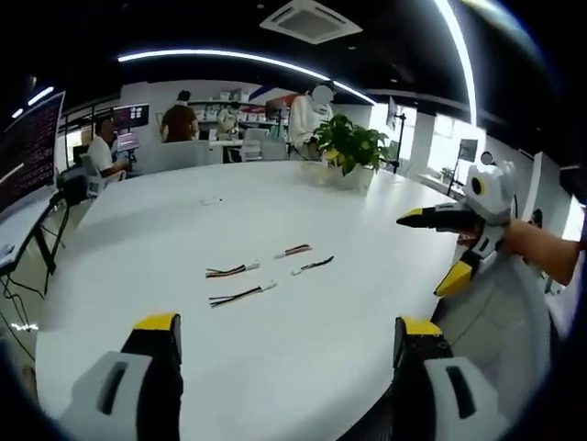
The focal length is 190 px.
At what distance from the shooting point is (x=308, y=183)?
0.859 metres

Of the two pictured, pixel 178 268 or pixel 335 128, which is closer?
pixel 178 268

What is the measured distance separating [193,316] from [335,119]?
3.054ft

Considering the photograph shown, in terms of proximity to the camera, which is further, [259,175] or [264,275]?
[259,175]

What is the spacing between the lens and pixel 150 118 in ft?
11.536

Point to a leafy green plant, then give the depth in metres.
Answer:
[350, 147], 0.757 metres

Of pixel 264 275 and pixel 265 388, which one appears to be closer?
pixel 265 388

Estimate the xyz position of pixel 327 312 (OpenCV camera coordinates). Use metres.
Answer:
(0.050, 0.122, 0.254)

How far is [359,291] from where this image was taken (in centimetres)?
29.5

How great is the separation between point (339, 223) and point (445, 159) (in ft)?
16.501

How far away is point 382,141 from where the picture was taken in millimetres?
710

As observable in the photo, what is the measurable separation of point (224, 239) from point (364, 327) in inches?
12.27

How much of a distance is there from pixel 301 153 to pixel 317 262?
1.347 metres

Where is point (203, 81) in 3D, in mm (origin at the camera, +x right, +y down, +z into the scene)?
(-2561, -4171, 3937)

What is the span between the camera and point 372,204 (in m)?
0.714

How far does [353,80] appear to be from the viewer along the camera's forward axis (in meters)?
3.849

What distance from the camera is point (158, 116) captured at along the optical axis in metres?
3.655

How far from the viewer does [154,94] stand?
10.759 ft
